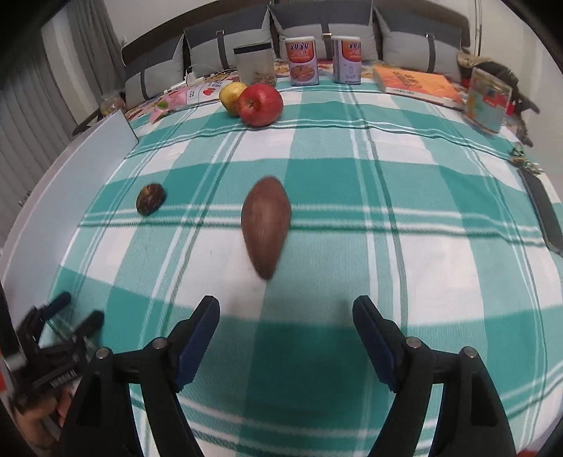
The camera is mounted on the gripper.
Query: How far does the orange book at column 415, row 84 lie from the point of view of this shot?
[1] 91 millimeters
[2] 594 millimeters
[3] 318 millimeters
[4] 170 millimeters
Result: 3
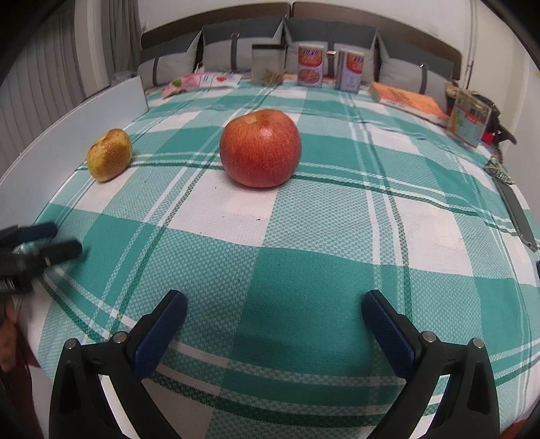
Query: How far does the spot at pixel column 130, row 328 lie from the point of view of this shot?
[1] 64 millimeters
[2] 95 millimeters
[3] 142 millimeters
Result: 2
